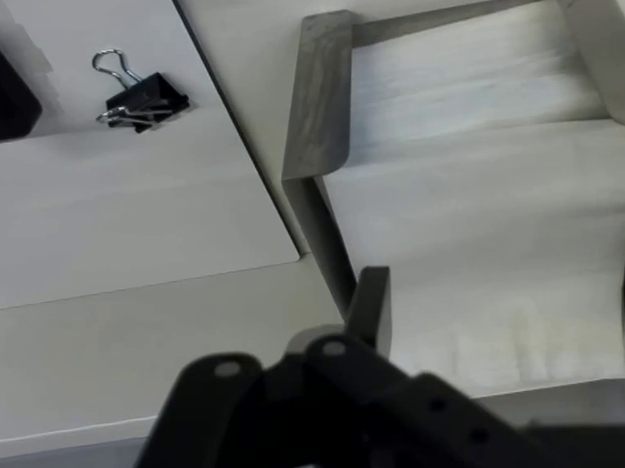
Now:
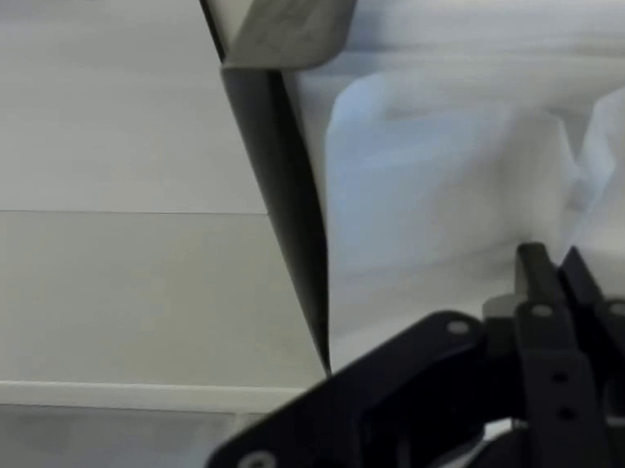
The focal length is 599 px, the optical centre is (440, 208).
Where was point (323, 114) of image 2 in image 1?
[342, 195]
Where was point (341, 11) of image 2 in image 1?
[342, 131]
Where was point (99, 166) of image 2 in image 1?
[166, 247]
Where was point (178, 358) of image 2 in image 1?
hidden
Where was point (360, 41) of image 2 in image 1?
[357, 143]
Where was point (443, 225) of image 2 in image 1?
[428, 247]
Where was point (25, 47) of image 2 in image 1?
[108, 171]
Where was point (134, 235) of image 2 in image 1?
[199, 296]
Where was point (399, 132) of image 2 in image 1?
[389, 195]
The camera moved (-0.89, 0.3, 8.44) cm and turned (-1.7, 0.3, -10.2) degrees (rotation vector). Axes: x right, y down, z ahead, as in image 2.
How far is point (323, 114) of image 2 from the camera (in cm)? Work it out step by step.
Same point in image 1: (342, 195)
Lens distortion: small
Corrected for the turn = (342, 195) rotated by (1.7, -0.3, 10.2) degrees = (344, 160)
Shift in y = 160 - 114 = 46 px
Pixels from centre = 160 - 208 = -48 px
Depth = (focal length * move down - pixels from centre * move ahead) / shift = (599 * 0.3 - (-48) * 8.44) / 46 = (179.7 - (-405.12)) / 46 = 584.82 / 46 = 12.7 cm
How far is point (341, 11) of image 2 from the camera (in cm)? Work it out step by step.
Same point in image 1: (342, 131)
Lens distortion: small
Corrected for the turn = (342, 131) rotated by (1.7, -0.3, 10.2) degrees = (355, 96)
Shift in y = 96 - 11 = 85 px
Pixels from centre = 96 - 208 = -112 px
Depth = (focal length * move down - pixels from centre * move ahead) / shift = (599 * 0.3 - (-112) * 8.44) / 85 = (179.7 - (-945.28)) / 85 = 1124.98 / 85 = 13.2 cm
